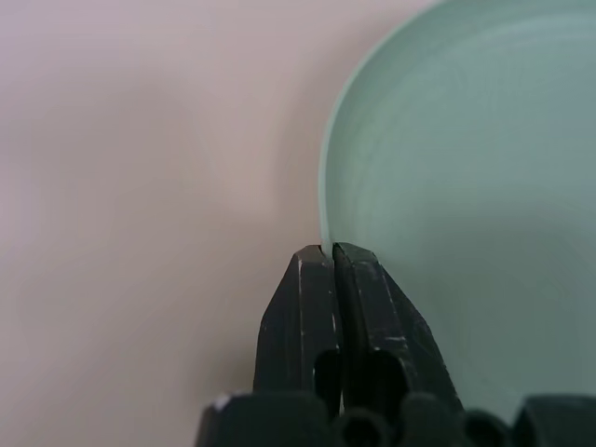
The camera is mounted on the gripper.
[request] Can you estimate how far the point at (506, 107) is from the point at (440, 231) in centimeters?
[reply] 5.3 cm
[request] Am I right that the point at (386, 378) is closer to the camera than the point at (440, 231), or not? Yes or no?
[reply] Yes
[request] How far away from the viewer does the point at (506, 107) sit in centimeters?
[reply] 12.7 cm
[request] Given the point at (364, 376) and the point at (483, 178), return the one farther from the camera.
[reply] The point at (483, 178)
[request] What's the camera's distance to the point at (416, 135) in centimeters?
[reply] 12.3 cm
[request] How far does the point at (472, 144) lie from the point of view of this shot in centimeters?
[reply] 12.3 cm
